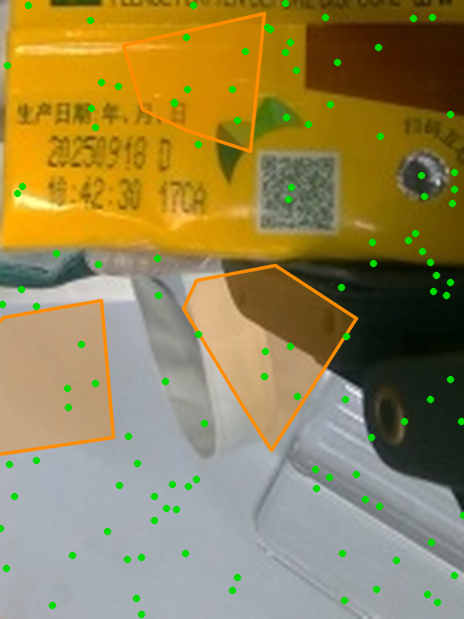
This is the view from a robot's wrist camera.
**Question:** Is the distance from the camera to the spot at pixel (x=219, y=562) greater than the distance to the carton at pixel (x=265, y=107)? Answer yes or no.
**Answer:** Yes.

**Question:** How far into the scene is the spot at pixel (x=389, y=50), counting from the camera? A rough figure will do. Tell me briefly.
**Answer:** The camera is 8 centimetres from the spot at pixel (x=389, y=50).

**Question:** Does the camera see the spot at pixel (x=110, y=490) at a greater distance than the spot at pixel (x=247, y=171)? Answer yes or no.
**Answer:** Yes.

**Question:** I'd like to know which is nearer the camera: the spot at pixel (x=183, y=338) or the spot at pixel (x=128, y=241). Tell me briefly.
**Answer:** That would be the spot at pixel (x=128, y=241).

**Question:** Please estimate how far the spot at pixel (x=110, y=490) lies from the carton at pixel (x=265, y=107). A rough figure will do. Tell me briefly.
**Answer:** I'd say 31 centimetres.

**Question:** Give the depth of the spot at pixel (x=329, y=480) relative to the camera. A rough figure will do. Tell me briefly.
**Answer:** Around 34 centimetres.

